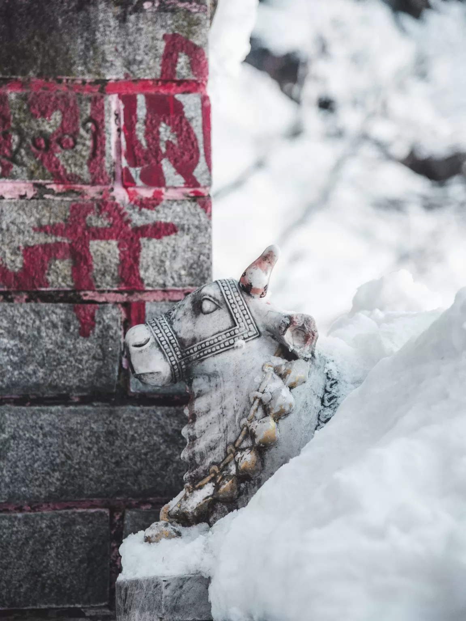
| the stone bull statue at (235, 390) - width | 39.5cm |
| measured distance the stone bull statue at (235, 390) to the stone block at (166, 140) | 57.8cm |
| lens-to-stone block at (166, 140) distance | 153.9cm |
| depth of the stone bull statue at (235, 390) | 117.3cm |
